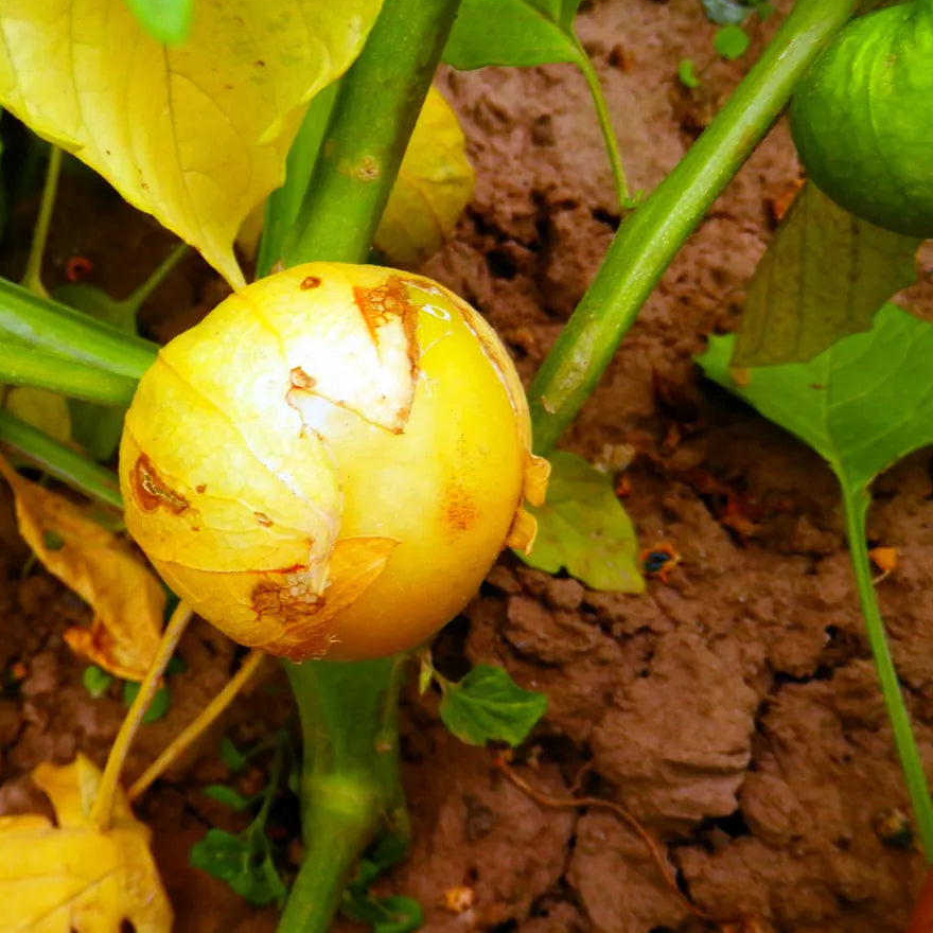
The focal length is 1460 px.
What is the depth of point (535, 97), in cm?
28.8
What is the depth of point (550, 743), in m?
0.26
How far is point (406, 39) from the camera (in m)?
0.19
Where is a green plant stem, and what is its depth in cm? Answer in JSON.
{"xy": [687, 198], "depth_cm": 19.6}
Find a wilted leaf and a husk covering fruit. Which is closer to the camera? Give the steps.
Wilted leaf: pixel (90, 574), depth ≈ 25.1 cm
Husk covering fruit: pixel (330, 462), depth ≈ 17.0 cm
Compare the depths: 17.0 < 25.1
Answer: husk covering fruit
